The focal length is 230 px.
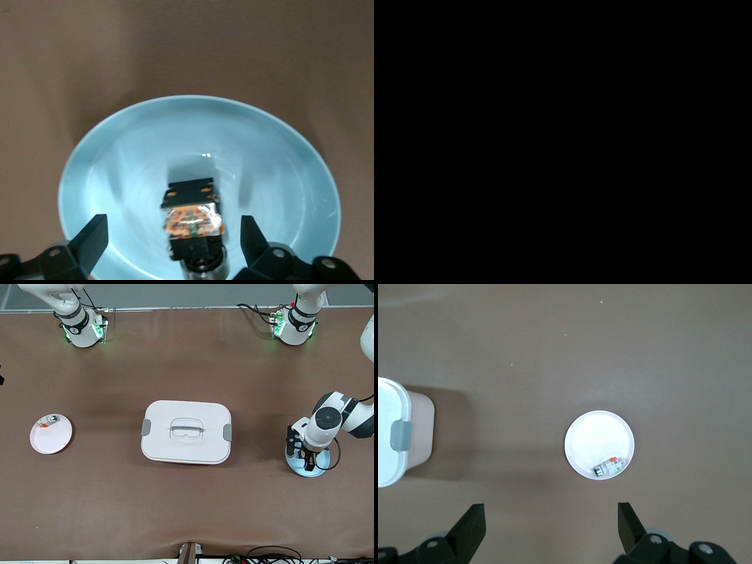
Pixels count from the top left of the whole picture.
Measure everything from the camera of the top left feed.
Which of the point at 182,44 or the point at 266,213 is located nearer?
the point at 182,44

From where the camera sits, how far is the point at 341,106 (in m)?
0.133

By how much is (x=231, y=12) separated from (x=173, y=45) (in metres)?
0.036

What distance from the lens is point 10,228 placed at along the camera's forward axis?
0.644 feet

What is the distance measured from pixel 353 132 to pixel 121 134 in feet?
0.471

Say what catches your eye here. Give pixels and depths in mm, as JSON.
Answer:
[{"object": "blue plate", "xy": [274, 158], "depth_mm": 142}, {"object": "switch", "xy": [192, 224], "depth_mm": 136}]

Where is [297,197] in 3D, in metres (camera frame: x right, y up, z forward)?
(0.072, -0.037, 0.150)

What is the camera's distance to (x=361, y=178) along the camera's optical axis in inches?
5.82

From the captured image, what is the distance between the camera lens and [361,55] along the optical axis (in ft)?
0.401

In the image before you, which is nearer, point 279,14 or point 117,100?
point 279,14

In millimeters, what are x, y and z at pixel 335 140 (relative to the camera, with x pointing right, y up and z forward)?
(92, 1, 141)

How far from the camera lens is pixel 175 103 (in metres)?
0.126

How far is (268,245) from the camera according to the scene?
0.118 metres

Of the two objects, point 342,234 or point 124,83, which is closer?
point 124,83

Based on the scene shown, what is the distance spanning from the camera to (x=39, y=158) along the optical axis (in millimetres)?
167

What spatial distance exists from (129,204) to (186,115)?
3.23 inches

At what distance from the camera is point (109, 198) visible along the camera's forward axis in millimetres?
167

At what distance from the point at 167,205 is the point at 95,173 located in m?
0.058
